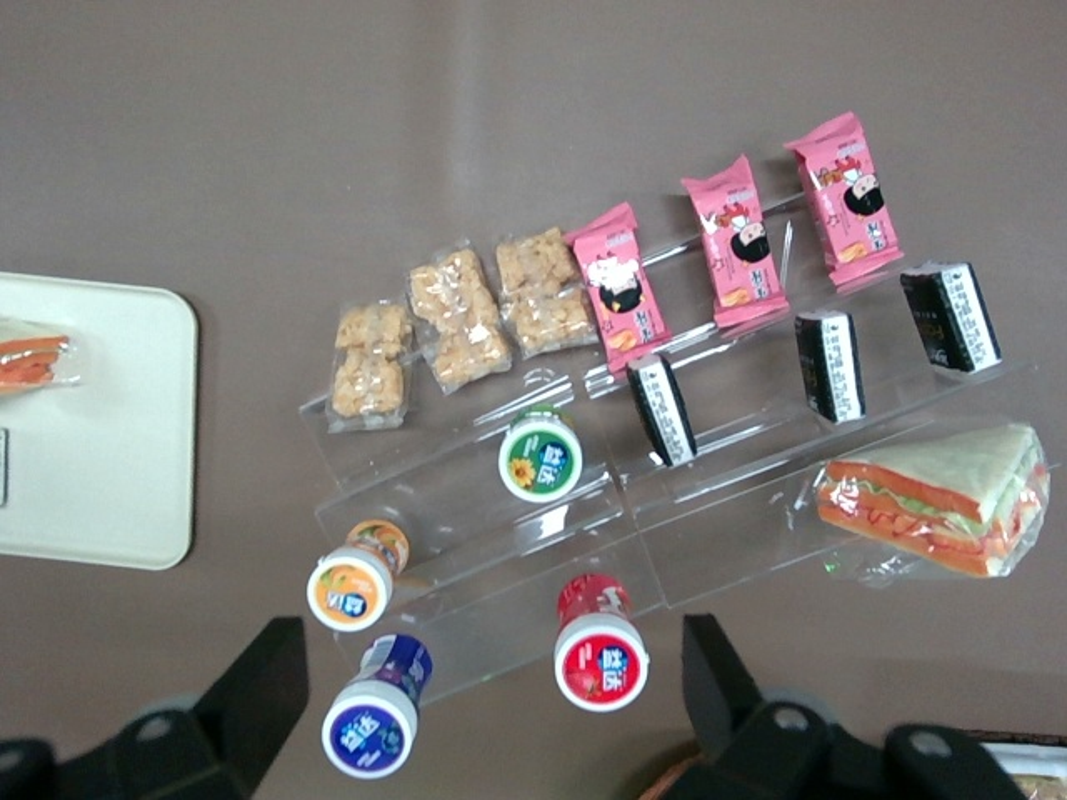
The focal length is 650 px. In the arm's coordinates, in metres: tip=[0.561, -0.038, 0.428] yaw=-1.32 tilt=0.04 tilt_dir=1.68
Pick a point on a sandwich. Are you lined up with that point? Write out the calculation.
Sandwich: at (957, 499)
Going straight down, the gripper lands at: (545, 432)
Error right in the picture ≈ 0.224 m
Error up in the picture ≈ -0.027 m
Picture right, in the arm's axes = (cos(yaw), sin(yaw)) = (cos(-1.32), sin(-1.32)) = (0.248, -0.969)
Picture up, in the arm's axes = (-sin(yaw), cos(yaw)) = (0.969, 0.248)
Move = error right · picture right + error up · picture up = 0.224 · (0.248, -0.969) + (-0.027) · (0.969, 0.248) = (0.029, -0.224) m
Target = tip + move = (0.561, -0.038) + (0.029, -0.224) = (0.590, -0.262) m
Length of the move = √(0.029² + (-0.224)²) = 0.226 m
Lined up (within 0.02 m)? 0.226 ≥ 0.02, so no
